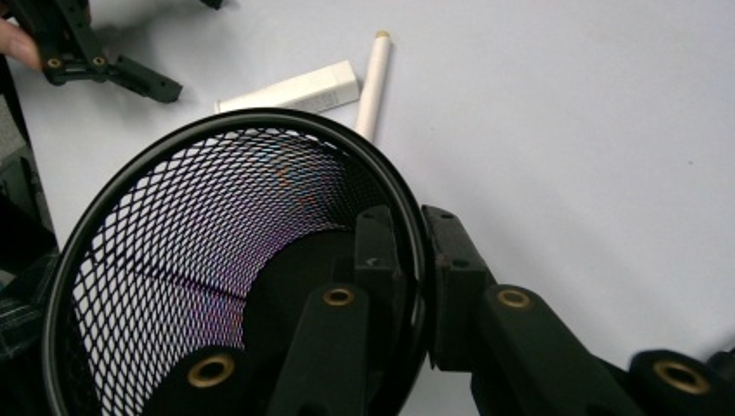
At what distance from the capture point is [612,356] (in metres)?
0.171

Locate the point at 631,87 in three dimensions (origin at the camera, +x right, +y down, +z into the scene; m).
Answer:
(0.158, -0.072, 0.223)

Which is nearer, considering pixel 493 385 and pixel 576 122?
pixel 493 385

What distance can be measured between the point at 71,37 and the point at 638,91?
345 mm

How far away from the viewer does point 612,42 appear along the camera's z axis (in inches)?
9.37

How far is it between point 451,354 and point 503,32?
243 millimetres

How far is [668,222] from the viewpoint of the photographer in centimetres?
19.0

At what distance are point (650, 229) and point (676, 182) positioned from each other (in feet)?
0.105

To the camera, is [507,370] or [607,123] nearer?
[507,370]

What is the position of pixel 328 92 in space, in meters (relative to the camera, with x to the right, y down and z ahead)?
(-0.024, -0.071, 0.234)

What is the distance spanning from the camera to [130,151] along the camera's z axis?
0.853 feet

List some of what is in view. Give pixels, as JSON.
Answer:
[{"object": "cup", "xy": [215, 260]}]

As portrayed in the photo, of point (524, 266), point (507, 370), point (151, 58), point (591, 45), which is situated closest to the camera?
point (507, 370)

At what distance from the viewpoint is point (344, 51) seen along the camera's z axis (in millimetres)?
267

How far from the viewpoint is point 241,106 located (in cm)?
22.9

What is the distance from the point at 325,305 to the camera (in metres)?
0.068

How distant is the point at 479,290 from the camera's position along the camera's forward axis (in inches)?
2.92

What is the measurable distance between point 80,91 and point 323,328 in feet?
1.090
